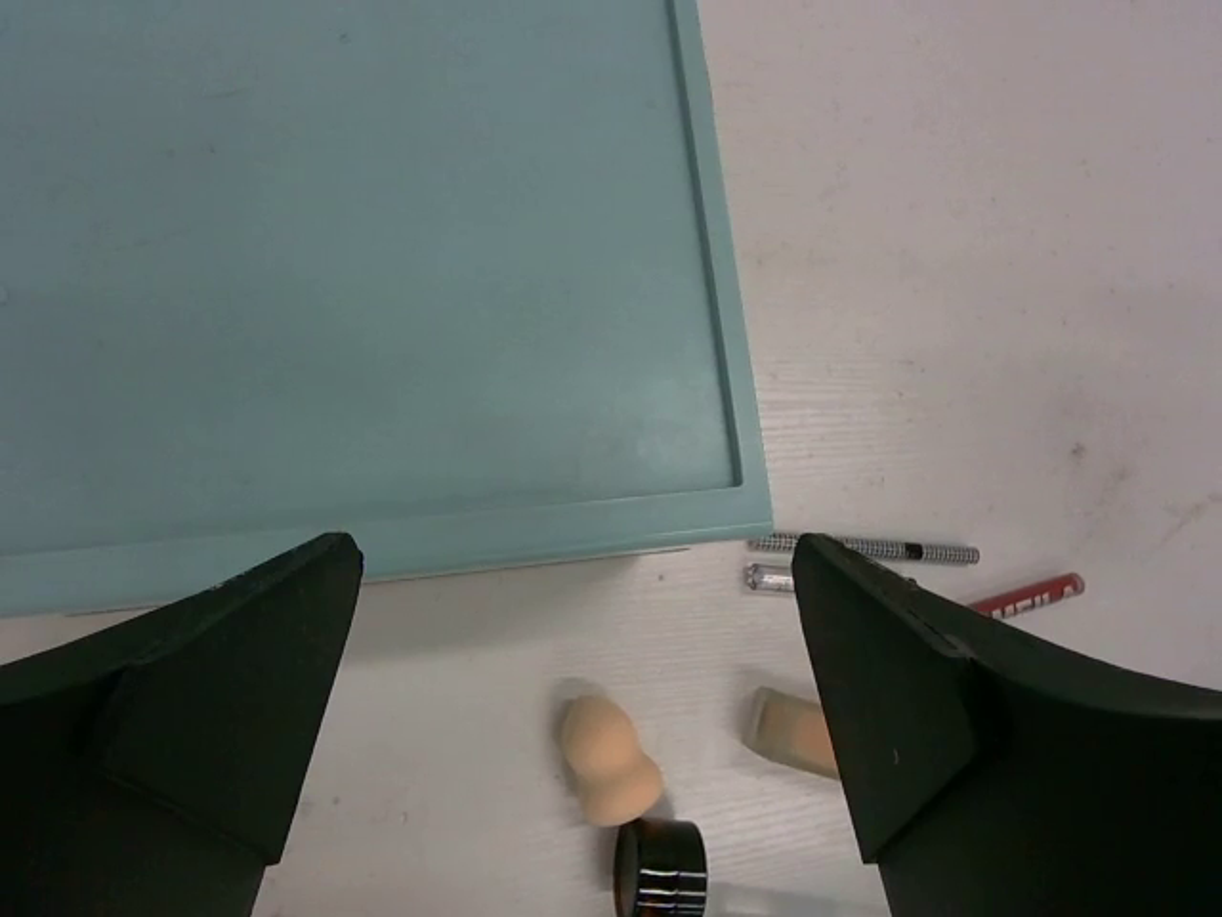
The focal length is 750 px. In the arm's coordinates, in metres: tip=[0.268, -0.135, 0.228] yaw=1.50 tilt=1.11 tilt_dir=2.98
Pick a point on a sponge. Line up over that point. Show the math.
Sponge: at (611, 759)
Going straight down, the gripper lands at: (519, 597)
Offset right in the picture ≈ 0.041 m
Offset up in the picture ≈ -0.072 m
Picture right, in the arm's axes = (cos(yaw), sin(yaw)) = (cos(1.50), sin(1.50)) = (0.071, 0.997)
Picture up, in the arm's axes = (-sin(yaw), cos(yaw)) = (-0.997, 0.071)
Move = offset right · picture right + offset up · picture up = 0.041 · (0.071, 0.997) + (-0.072) · (-0.997, 0.071) = (0.075, 0.036) m
Goal = tip + move = (0.268, -0.135) + (0.075, 0.036) = (0.343, -0.099) m
Length of the move = √(0.075² + 0.036²) = 0.083 m
Lined up already (within 0.02 m)? 0.083 ≥ 0.02, so no
